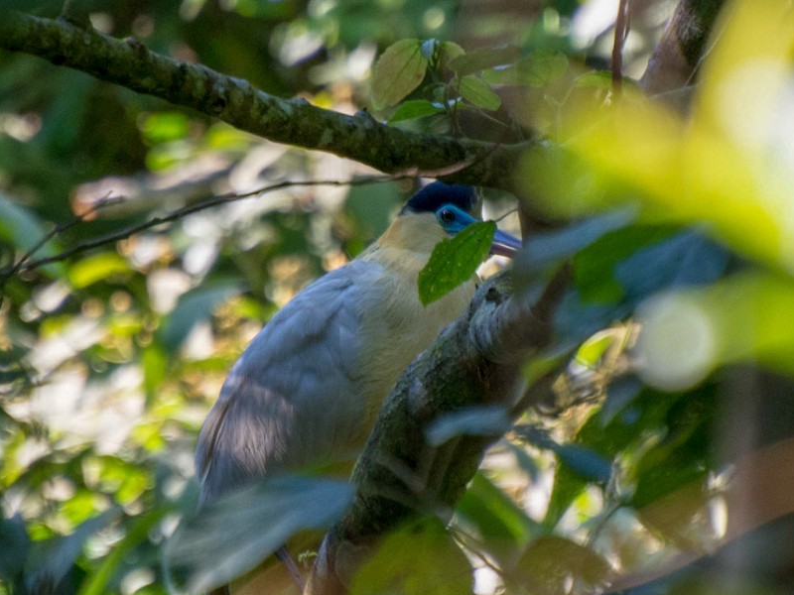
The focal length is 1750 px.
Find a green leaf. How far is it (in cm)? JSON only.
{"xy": [234, 522], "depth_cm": 98.7}
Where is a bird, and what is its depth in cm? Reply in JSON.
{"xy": [333, 356], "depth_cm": 177.4}
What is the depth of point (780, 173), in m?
0.716
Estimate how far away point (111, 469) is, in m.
1.861
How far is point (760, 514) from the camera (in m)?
0.781
